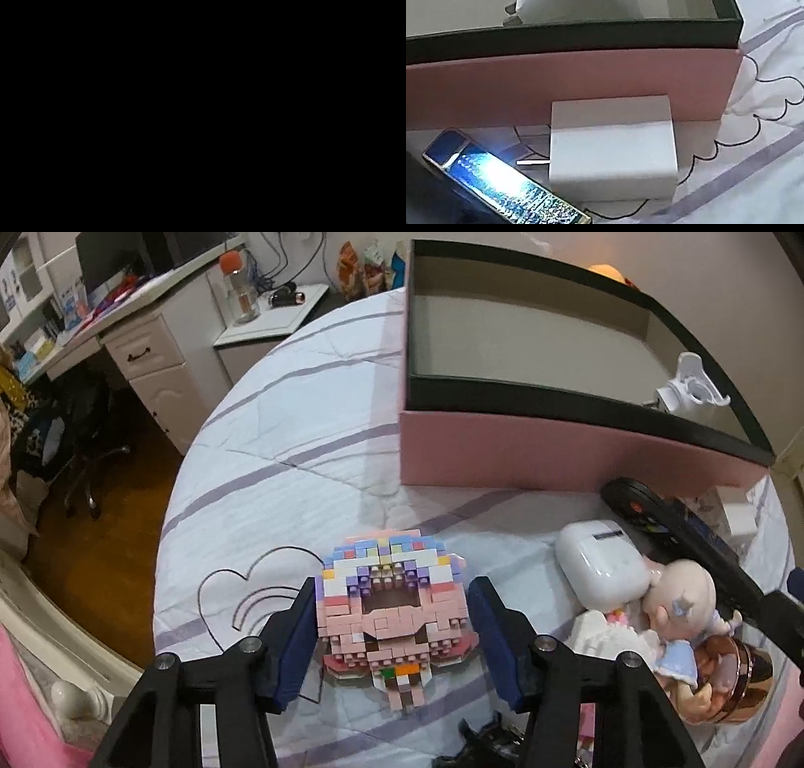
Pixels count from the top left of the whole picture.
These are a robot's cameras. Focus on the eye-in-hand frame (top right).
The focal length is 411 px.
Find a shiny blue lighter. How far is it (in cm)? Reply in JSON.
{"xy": [512, 194], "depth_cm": 16.0}
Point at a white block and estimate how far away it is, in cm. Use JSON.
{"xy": [612, 147], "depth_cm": 15.6}
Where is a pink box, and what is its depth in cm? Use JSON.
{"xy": [486, 87], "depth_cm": 16.9}
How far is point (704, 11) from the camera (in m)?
0.176
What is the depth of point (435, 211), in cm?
14.0
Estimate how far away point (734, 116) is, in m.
0.176
